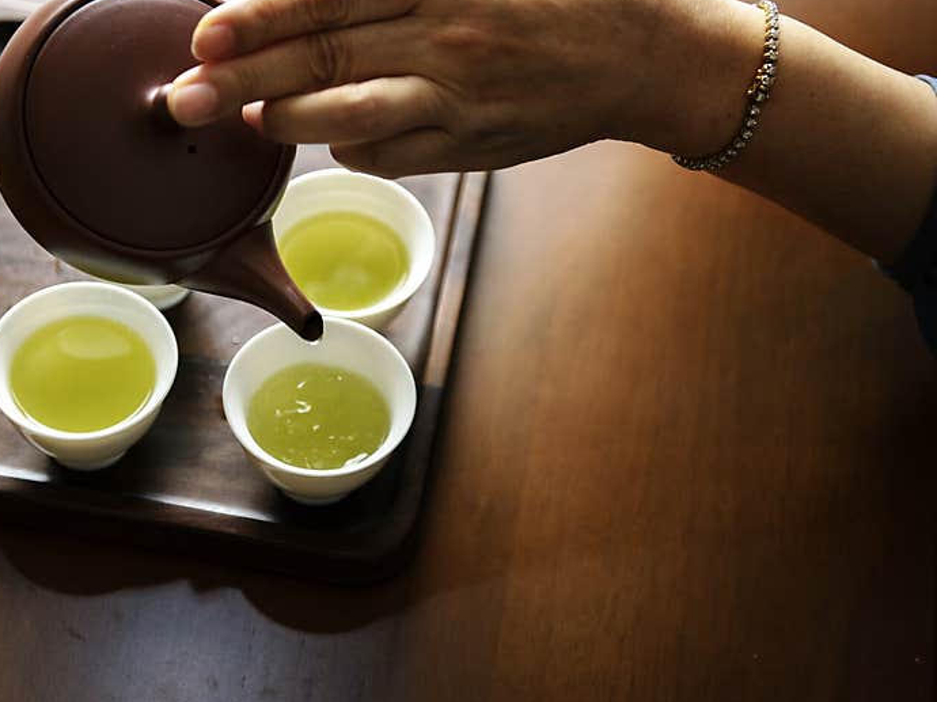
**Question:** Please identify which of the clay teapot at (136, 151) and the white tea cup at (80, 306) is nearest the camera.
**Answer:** The clay teapot

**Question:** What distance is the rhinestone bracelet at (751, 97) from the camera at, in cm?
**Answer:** 64.6 centimetres

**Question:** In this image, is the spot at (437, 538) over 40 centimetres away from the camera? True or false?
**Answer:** True

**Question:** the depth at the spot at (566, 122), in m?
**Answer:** 0.628 metres

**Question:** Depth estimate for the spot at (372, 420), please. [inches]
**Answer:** 26.6 inches

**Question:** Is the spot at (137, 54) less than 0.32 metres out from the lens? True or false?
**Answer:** False

